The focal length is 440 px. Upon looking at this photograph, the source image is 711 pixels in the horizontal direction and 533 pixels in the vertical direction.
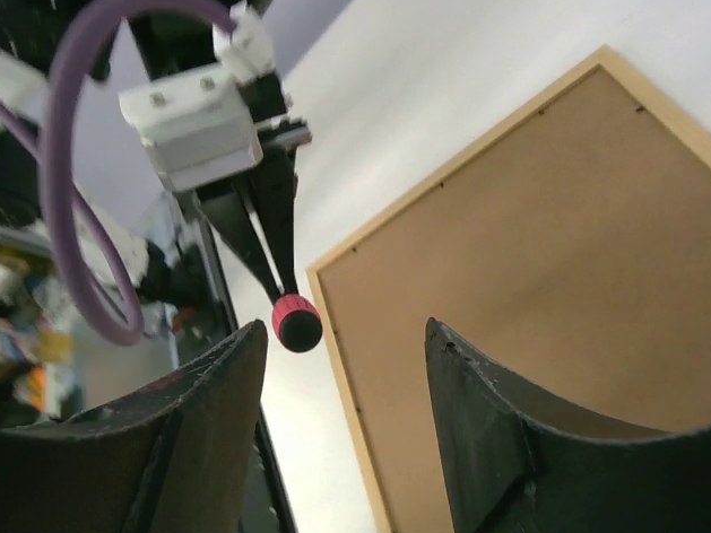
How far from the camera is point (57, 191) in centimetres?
13.2

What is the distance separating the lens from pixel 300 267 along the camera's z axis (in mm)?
617

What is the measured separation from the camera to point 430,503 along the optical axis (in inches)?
15.76

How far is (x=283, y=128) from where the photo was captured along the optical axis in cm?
23.2

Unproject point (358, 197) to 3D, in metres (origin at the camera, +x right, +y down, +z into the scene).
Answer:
(0.005, -0.091, 0.587)

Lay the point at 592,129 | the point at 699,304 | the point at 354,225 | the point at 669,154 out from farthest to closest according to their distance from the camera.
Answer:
the point at 354,225 → the point at 592,129 → the point at 669,154 → the point at 699,304

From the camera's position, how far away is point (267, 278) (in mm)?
278

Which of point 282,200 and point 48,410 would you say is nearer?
point 282,200

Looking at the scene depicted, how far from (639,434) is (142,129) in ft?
0.559

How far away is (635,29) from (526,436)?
501 mm

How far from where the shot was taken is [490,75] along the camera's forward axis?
0.515m

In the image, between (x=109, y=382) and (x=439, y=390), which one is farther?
(x=109, y=382)

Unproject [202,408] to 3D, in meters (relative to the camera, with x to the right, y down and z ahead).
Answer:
(-0.029, 0.027, 0.085)

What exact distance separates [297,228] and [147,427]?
587 millimetres

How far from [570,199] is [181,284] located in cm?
57.6

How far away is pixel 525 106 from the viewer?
470 millimetres

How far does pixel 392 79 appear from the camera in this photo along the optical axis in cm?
61.8

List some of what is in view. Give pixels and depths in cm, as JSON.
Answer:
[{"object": "board", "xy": [528, 234], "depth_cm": 42.4}]
